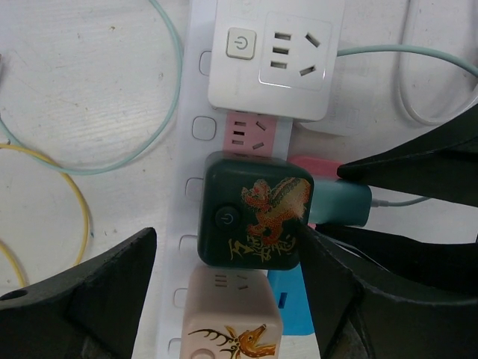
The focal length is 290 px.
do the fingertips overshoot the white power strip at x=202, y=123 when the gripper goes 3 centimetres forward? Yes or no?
No
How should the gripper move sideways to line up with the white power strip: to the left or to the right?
Left
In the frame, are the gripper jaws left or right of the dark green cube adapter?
Left
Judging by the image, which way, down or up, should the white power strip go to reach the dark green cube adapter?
Down
